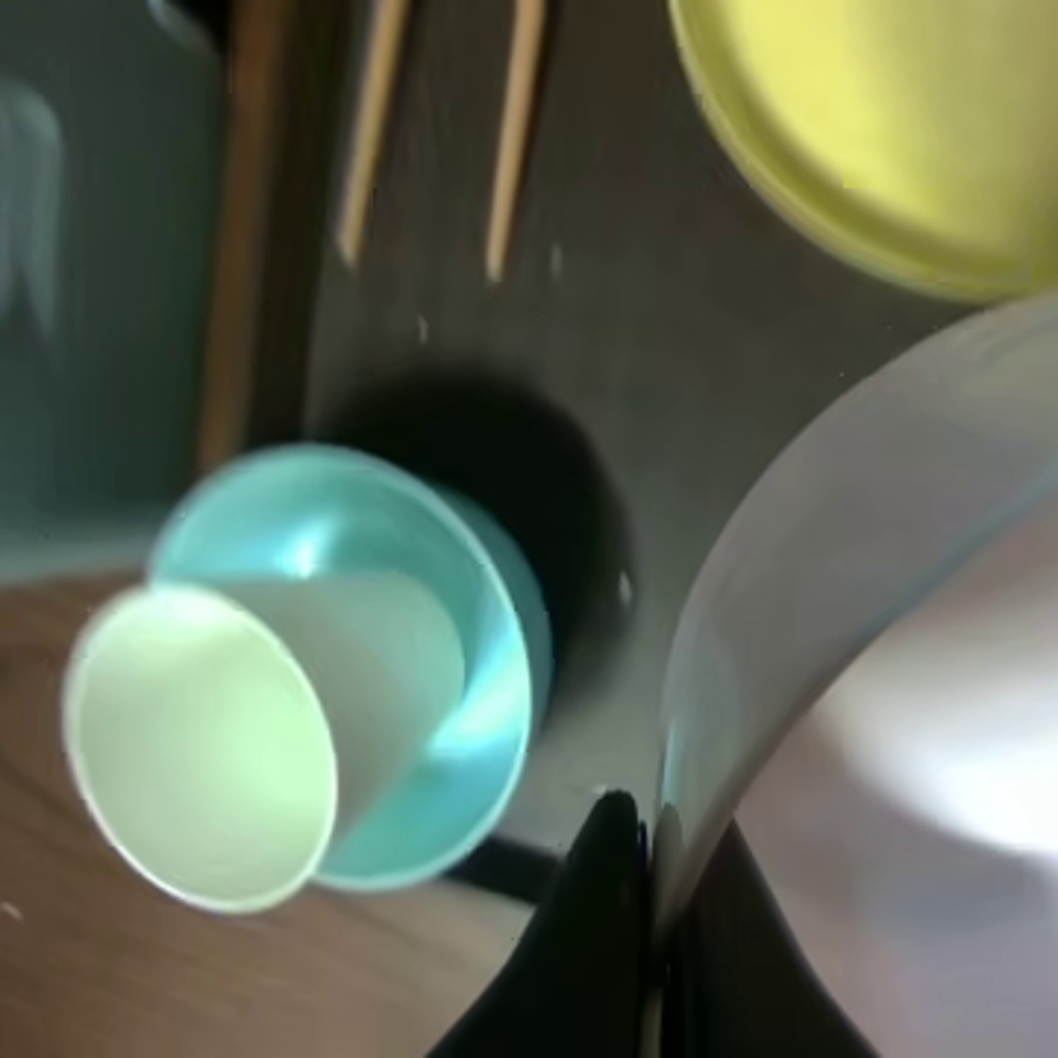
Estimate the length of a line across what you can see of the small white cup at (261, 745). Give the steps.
True size ≈ 8.5 cm
Opposite edges: (69, 757), (429, 735)
Apparent size = √((429 - 69)² + (757 - 735)²) = 361 px
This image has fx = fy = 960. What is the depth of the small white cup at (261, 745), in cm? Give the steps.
Distance = focal length × true size / apparent size = 960 × 8.5 / 361 = 22.6 cm
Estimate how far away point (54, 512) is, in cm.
27.0
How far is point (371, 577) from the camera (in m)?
0.275
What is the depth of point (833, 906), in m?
0.122
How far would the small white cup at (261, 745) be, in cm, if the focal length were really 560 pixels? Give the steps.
Distance = focal length × true size / apparent size = 560 × 8.5 / 361 = 13.2 cm
